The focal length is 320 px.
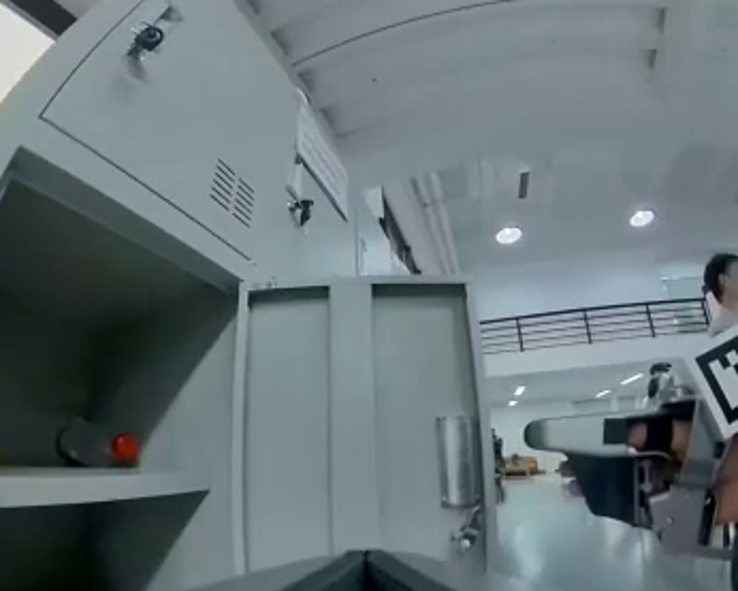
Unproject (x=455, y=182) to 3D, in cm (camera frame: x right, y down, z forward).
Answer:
(132.8, -179.8, 510.0)

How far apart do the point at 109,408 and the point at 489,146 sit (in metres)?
1.848

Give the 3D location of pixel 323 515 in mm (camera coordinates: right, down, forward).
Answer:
(-43, 202, 250)

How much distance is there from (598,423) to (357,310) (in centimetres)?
24.2

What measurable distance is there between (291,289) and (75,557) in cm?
55.6

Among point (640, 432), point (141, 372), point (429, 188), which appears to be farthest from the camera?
point (429, 188)

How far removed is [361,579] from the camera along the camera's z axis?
0.078m

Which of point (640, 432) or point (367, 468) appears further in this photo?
point (367, 468)

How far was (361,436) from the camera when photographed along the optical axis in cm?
27.9

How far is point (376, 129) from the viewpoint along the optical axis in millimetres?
1873

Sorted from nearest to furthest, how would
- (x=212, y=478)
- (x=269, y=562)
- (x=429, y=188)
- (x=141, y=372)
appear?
(x=269, y=562)
(x=212, y=478)
(x=141, y=372)
(x=429, y=188)

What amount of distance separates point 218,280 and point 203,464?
0.207 m

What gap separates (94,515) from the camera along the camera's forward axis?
0.324 meters

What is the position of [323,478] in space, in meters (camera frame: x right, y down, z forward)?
(-0.044, 0.171, 0.266)

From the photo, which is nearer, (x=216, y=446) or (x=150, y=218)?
(x=150, y=218)

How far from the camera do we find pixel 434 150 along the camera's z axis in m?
1.717

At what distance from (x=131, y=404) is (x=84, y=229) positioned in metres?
0.273

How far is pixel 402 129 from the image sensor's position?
1.799m

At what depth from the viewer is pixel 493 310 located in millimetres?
6423

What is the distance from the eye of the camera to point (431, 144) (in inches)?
66.43

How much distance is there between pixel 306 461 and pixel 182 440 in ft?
0.562

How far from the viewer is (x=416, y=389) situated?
0.312 meters

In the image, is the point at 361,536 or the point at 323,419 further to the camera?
the point at 323,419
